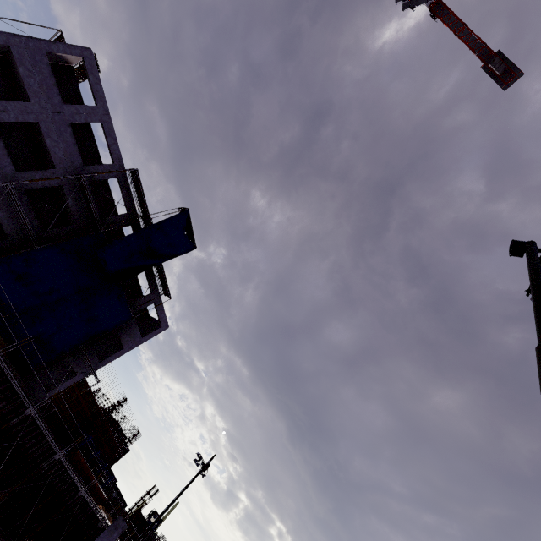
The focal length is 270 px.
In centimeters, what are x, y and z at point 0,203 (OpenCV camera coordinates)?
(-1711, -426, 1714)

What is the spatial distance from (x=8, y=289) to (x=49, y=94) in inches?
513

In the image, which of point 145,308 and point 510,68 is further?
point 510,68

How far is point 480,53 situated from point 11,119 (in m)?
74.6

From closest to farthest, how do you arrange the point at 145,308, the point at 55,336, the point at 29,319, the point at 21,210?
the point at 21,210 → the point at 29,319 → the point at 55,336 → the point at 145,308

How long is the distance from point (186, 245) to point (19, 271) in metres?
12.3

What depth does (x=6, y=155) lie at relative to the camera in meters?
16.9

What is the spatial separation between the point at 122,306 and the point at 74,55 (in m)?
18.3

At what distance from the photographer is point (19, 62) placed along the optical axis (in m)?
16.6

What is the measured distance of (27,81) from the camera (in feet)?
55.7

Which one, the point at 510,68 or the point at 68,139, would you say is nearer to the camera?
the point at 68,139

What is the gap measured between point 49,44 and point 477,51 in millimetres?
70579

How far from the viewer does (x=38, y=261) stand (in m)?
17.8

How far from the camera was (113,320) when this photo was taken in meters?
22.5

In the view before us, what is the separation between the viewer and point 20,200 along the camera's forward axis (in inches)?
703

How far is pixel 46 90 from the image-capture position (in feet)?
58.3

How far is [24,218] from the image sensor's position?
16938 millimetres

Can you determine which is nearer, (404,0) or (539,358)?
(539,358)

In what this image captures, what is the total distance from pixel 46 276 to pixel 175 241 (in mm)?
9891

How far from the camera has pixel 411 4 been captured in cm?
4991

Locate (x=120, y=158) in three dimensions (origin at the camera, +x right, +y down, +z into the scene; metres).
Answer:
(-12.23, -9.13, 22.05)

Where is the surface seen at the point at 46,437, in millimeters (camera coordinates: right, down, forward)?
(-13225, 9875, 16000)

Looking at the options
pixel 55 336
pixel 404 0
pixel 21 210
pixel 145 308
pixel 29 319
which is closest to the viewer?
pixel 21 210
